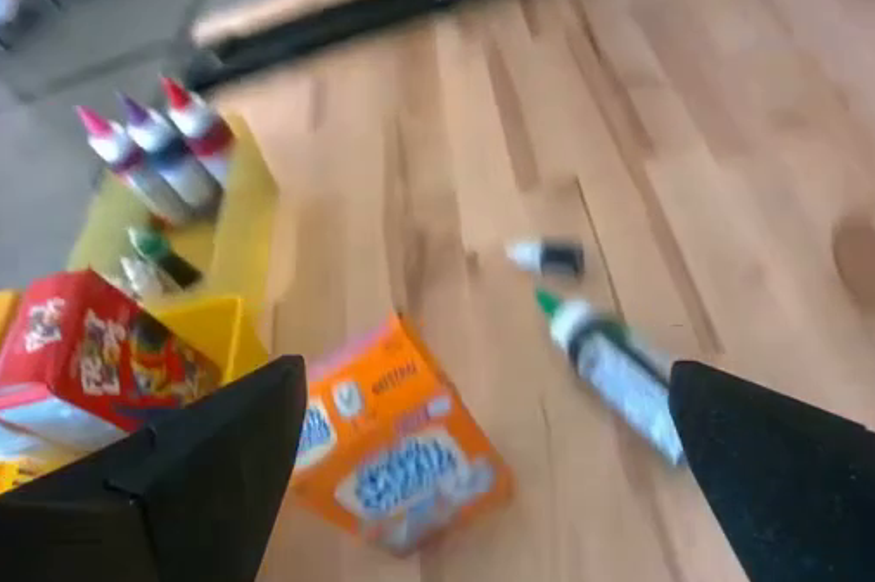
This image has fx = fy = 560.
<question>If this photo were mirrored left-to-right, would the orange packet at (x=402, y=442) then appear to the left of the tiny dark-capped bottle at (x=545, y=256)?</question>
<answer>no</answer>
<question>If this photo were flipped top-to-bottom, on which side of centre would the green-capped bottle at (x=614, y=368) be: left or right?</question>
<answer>right</answer>
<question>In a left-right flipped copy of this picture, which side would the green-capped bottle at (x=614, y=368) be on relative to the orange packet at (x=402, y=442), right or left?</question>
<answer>left</answer>
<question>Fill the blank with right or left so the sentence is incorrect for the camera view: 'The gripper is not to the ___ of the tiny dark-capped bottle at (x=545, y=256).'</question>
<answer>left</answer>
